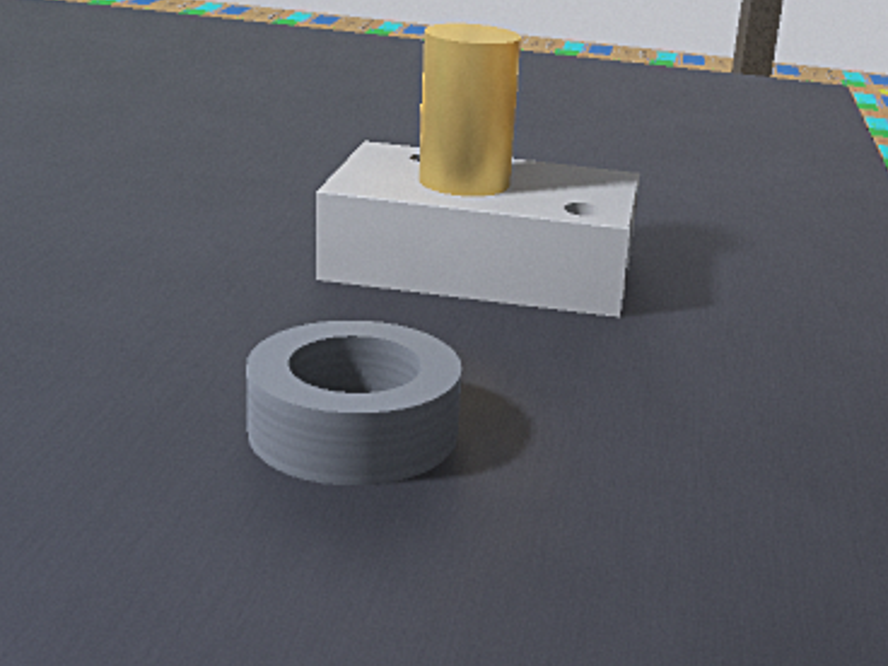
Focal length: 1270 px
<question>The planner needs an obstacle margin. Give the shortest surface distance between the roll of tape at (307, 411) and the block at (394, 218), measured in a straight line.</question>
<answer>6.8 centimeters</answer>
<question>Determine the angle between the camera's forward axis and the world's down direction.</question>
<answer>66 degrees</answer>
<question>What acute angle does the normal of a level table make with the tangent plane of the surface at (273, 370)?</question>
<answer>90 degrees</answer>
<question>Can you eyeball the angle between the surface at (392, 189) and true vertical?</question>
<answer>88 degrees</answer>
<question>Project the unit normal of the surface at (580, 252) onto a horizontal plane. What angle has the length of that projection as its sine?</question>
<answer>90 degrees</answer>
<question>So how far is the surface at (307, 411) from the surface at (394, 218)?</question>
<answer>11.9 centimeters</answer>
